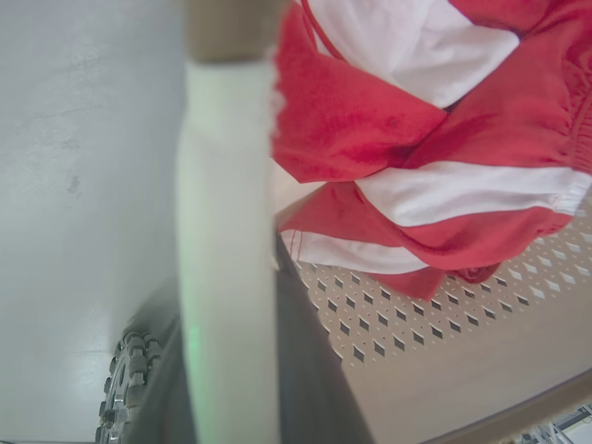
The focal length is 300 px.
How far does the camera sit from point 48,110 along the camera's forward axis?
0.750 ft

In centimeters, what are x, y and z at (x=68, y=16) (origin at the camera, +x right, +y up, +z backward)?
(-17.4, 15.8, -20.1)

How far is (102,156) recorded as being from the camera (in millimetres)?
261

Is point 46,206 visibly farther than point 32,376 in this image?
No

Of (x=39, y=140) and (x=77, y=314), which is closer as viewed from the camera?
(x=39, y=140)

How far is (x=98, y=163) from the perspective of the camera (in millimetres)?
263

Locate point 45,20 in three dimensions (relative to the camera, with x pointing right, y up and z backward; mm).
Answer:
(-191, 155, -197)

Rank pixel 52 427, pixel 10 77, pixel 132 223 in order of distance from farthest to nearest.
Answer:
pixel 52 427 > pixel 132 223 > pixel 10 77

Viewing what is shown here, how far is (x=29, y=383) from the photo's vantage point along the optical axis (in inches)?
15.38

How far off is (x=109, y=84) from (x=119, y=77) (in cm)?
1.1

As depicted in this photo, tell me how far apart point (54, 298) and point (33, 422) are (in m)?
0.304

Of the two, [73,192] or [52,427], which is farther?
[52,427]

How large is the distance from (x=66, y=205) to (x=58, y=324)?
18.2 cm

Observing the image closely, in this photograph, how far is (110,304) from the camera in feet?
1.179

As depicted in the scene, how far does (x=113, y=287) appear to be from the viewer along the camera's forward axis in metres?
0.347

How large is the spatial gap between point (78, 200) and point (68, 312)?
0.166 metres

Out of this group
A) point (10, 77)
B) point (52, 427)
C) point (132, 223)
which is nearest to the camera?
point (10, 77)

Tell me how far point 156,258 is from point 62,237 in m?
0.101

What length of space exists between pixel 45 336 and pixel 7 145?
0.856 feet

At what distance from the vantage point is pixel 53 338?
1.180 feet

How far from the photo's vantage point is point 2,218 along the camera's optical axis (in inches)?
10.35

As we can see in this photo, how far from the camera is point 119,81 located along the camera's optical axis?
0.766 ft

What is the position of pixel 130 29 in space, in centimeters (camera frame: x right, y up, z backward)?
(-13.2, 15.5, -22.0)
